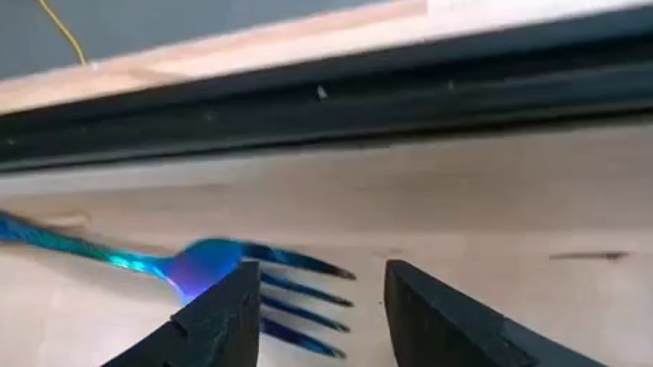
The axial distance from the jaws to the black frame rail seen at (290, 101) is 2.9cm.
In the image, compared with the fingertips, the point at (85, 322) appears lower.
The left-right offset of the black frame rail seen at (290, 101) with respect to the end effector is 0.9cm to the left.
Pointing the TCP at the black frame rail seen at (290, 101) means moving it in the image up.
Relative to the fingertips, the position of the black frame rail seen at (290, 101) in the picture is higher.
